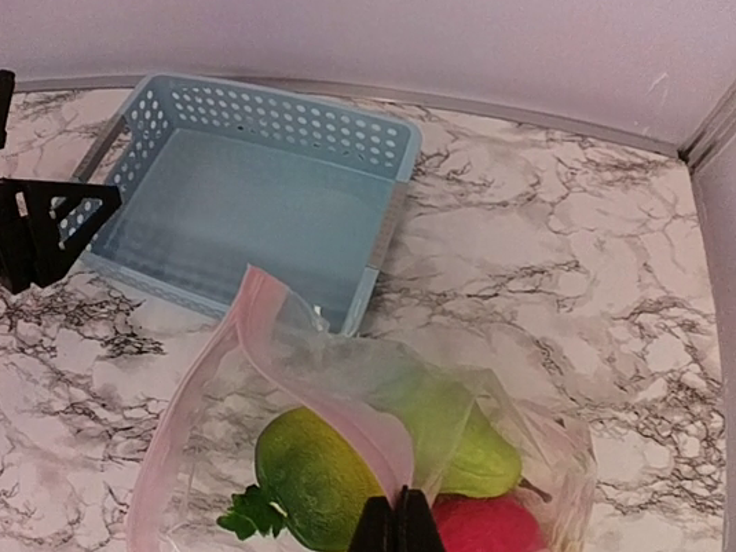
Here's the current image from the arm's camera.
In this image, the depth of the spot at 454,289 is roughly 43.0 cm.
In this photo, of the spot at 482,476 and the spot at 73,69, the more distant one is the spot at 73,69.
The camera's distance to the spot at 87,321 comes out to 40.7 cm.
From the camera, the spot at 473,253 is more distant than the spot at 586,534 by 10.6 cm.
The spot at 306,264 sits 43.4 cm from the camera.
